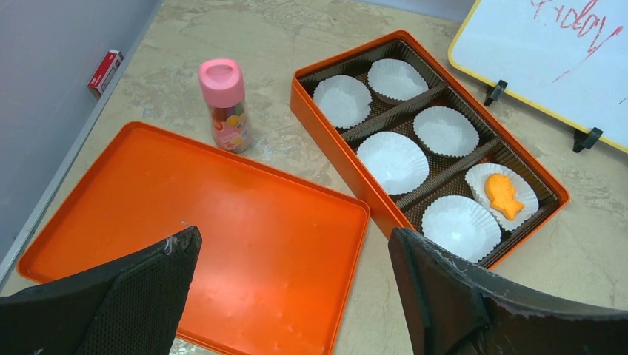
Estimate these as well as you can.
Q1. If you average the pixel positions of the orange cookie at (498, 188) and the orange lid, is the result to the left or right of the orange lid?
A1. right

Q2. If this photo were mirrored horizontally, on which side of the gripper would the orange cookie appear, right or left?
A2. left

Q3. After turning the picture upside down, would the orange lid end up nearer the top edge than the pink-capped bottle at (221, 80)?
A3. yes

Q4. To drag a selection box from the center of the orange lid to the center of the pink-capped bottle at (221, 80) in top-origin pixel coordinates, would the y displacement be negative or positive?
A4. negative

